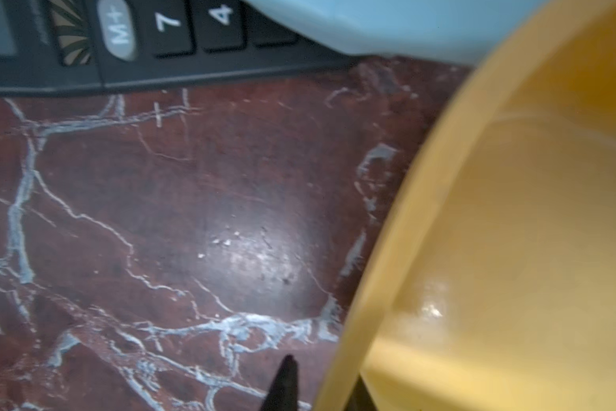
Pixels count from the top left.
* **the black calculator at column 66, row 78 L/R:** left
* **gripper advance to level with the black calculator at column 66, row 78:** 37mm
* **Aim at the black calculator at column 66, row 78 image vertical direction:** up
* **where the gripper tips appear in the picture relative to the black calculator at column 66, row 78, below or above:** below
